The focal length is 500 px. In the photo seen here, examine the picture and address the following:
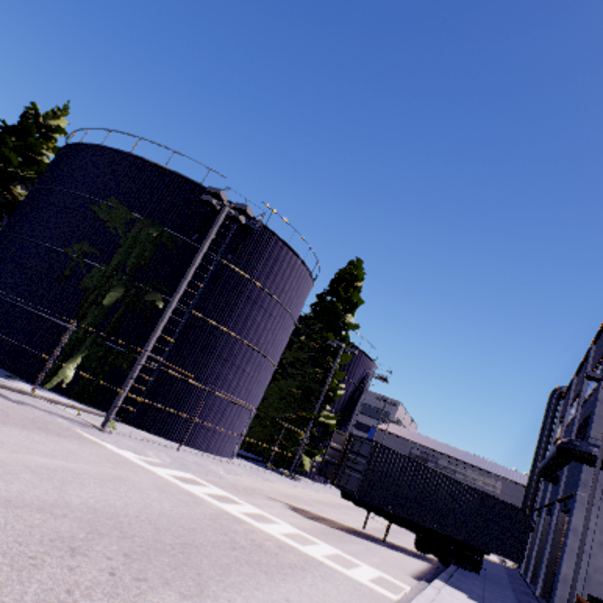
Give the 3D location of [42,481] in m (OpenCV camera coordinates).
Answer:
(-4.71, 3.28, 9.95)

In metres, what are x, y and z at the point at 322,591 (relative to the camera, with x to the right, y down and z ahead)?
(0.48, 5.82, 10.59)

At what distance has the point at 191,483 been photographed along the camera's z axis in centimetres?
1687

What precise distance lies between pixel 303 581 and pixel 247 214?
14.4m

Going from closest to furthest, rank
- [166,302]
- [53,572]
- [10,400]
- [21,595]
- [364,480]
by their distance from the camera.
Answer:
[21,595], [53,572], [10,400], [364,480], [166,302]

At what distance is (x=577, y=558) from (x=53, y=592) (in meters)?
20.4

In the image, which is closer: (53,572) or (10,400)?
(53,572)

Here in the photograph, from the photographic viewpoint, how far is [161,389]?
83.7 feet

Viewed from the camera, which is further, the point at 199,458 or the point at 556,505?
the point at 556,505

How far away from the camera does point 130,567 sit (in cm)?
753

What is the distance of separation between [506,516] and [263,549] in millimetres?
18283

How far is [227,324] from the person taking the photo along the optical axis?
90.0ft

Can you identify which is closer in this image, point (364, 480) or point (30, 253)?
point (364, 480)

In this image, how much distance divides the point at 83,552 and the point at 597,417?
2278cm

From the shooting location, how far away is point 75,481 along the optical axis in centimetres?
1094

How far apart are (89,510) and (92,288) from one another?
17267 mm

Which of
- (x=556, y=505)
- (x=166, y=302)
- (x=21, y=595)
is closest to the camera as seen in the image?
(x=21, y=595)

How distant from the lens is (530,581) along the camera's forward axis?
110 ft

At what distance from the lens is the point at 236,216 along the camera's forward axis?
72.1ft

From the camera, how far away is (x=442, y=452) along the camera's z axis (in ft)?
226

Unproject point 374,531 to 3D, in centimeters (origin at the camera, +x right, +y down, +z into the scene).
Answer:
(381, 1162, 2613)

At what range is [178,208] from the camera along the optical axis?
1040 inches

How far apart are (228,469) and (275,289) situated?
399 inches
